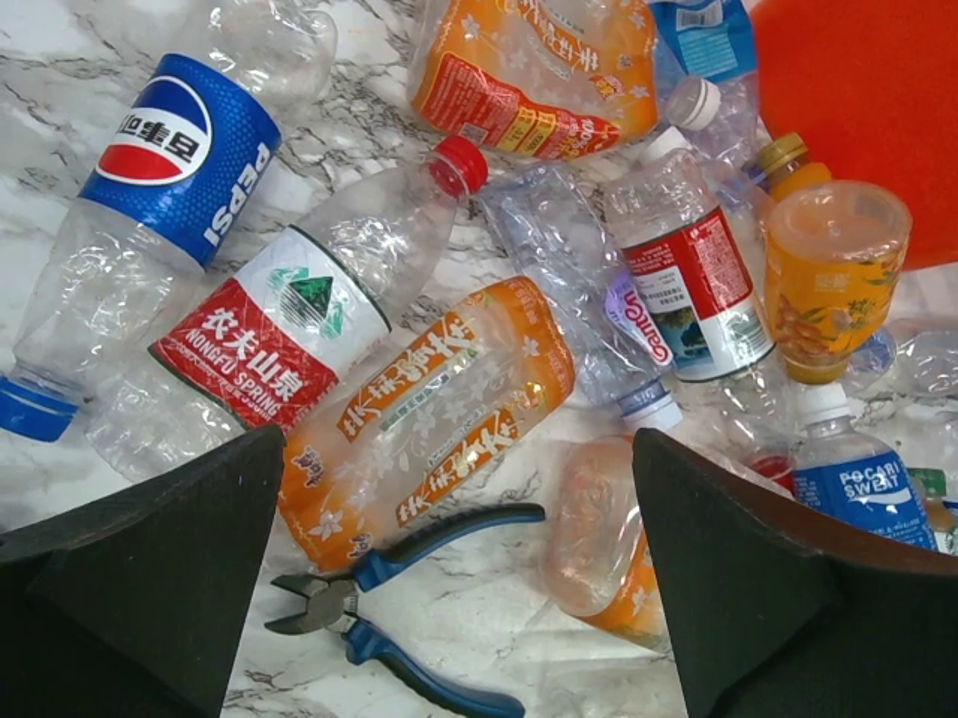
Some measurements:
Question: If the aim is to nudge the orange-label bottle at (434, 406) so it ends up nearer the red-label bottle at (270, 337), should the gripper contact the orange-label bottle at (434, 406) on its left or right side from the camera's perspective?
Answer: right

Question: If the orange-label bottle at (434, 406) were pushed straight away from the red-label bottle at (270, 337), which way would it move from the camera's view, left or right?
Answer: right

